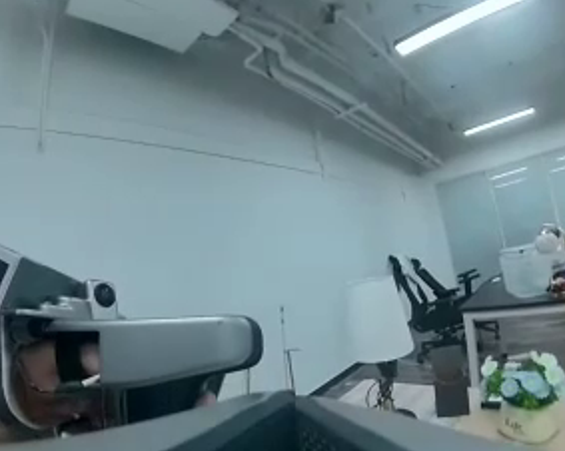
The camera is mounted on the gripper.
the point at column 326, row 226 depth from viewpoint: 297 centimeters
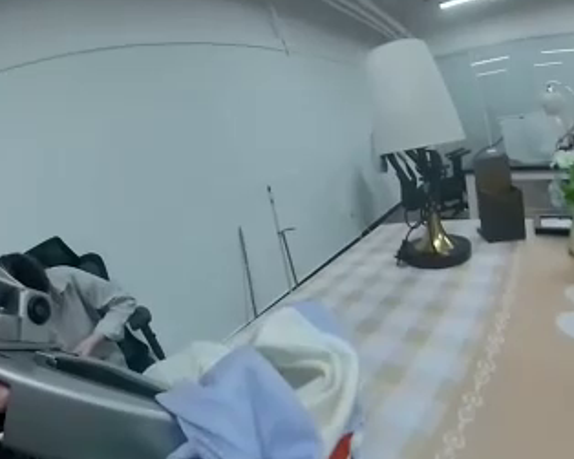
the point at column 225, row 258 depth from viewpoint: 179 centimeters
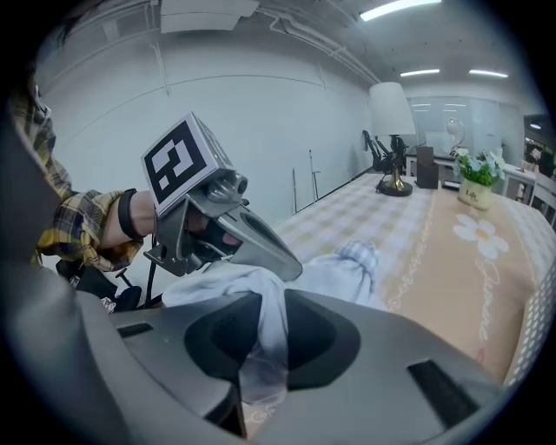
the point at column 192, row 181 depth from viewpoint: 8 centimeters
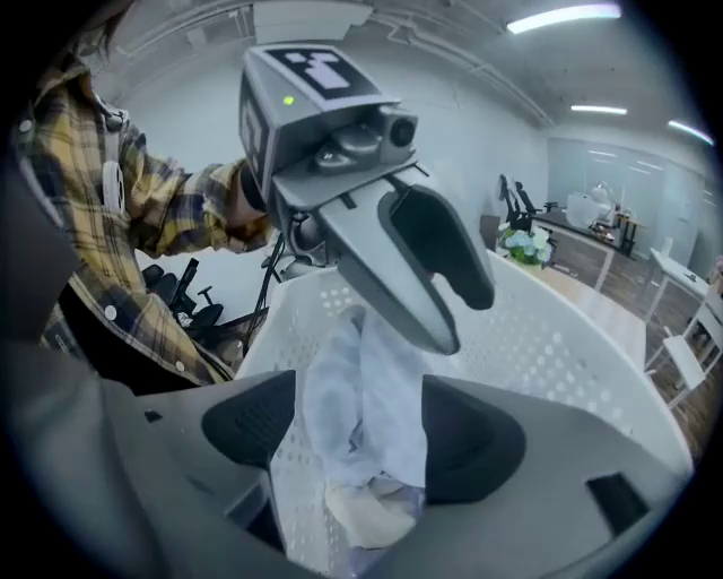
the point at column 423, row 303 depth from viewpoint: 9 centimeters
